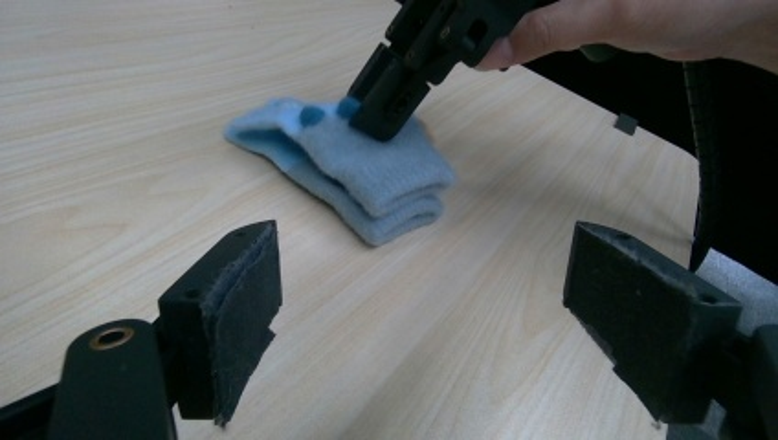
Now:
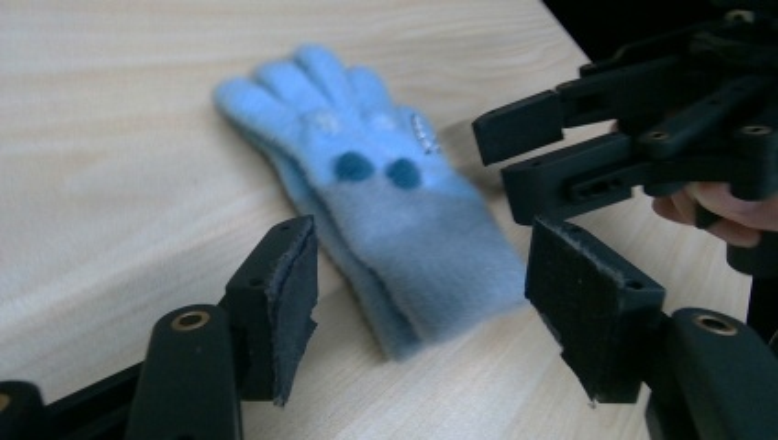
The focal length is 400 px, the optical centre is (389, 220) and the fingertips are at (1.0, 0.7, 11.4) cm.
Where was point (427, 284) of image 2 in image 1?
[368, 180]
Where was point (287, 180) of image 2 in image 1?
[276, 163]
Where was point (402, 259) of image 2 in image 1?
[351, 167]
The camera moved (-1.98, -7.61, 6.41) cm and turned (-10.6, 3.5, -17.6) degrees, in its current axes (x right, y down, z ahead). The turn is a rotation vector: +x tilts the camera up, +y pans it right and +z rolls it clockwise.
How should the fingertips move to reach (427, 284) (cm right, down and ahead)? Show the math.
Match in image 1: (368, 180)
Lens distortion: small
With the camera's turn undone = (368, 180) rotated by (10.6, -3.5, 17.6) degrees = (368, 95)
Shift in y = 95 - 284 = -189 px
Pixels from centre = 95 - 220 = -125 px
Depth = (focal length * move down - pixels from centre * move ahead) / shift = (400 * (-7.61) - (-125) * 6.41) / (-189) = (-3044 - (-801.25)) / (-189) = -2242.75 / (-189) = 11.9 cm
Right of the camera = (x - centre x) * depth / focal length = (427 - 389) * 11.9 / 400 = 1.1 cm
Down from the camera = (y - centre y) * depth / focal length = (284 - 220) * 11.9 / 400 = 1.9 cm
From the fingertips = (right, down, depth) - fingertips = (1.1, 1.9, 11.9) - (1.0, 0.7, 11.4) = (0.1, 1.2, 0.5) cm
Between the fingers? maybe
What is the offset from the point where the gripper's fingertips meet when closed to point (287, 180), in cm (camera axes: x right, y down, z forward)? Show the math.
Match in image 1: (276, 163)
Lens distortion: small
With the camera's turn undone = (276, 163) rotated by (10.6, -3.5, 17.6) degrees = (279, 45)
Shift in y = 45 - 180 = -135 px
Pixels from centre = 45 - 220 = -175 px
Depth = (focal length * move down - pixels from centre * move ahead) / shift = (400 * (-7.61) - (-175) * 6.41) / (-135) = (-3044 - (-1121.75)) / (-135) = -1922.25 / (-135) = 14.2 cm
Right of the camera = (x - centre x) * depth / focal length = (287 - 389) * 14.2 / 400 = -3.6 cm
Down from the camera = (y - centre y) * depth / focal length = (180 - 220) * 14.2 / 400 = -1.4 cm
From the fingertips = (right, down, depth) - fingertips = (-3.6, -1.4, 14.2) - (1.0, 0.7, 11.4) = (-4.6, -2.1, 2.8) cm
Between the fingers? no
